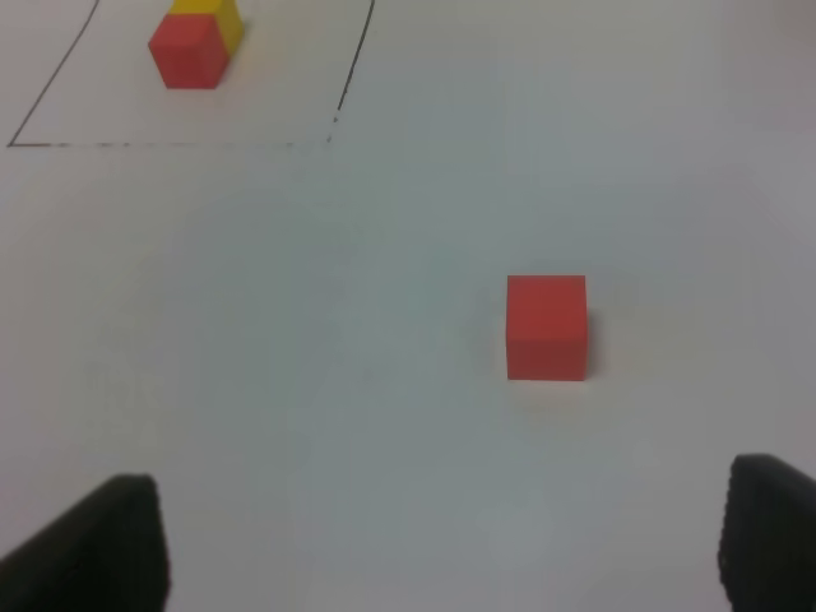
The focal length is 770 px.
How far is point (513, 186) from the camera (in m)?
0.503
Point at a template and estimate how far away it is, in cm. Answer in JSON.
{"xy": [274, 96], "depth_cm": 59.0}
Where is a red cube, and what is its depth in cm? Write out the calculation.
Location: (546, 329)
Opposite edges: (546, 276), (546, 380)
Apparent size = 380 - 276 = 104 px
Physical size ≈ 5.4 cm
Distance = focal length × physical size / apparent size = 770 × 5.4 / 104 = 40.0 cm
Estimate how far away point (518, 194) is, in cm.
49.7
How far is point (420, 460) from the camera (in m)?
0.385
